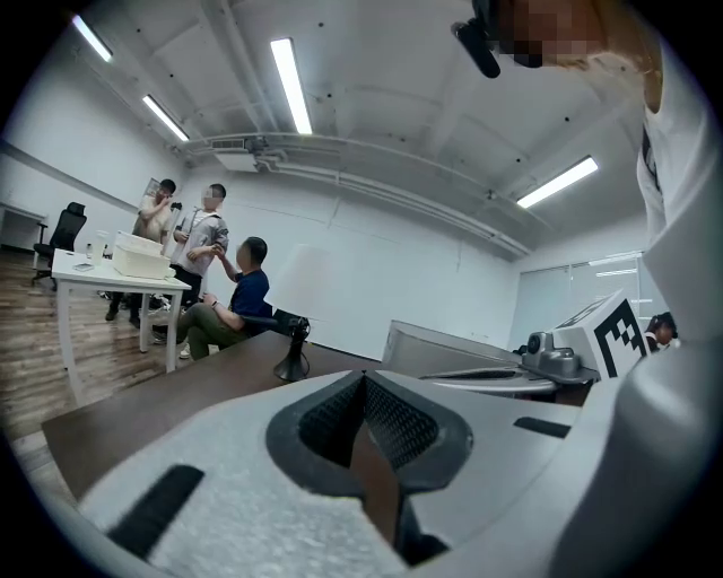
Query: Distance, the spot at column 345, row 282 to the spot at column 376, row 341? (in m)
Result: Roughly 1.117 metres.
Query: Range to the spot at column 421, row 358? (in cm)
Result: Estimated at 24.3 centimetres.
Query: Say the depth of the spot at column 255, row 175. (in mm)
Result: 2866 millimetres.
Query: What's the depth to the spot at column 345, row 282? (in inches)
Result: 110.3 inches.
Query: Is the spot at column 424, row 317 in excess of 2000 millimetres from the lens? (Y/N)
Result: Y
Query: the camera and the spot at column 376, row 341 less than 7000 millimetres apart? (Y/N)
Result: Y
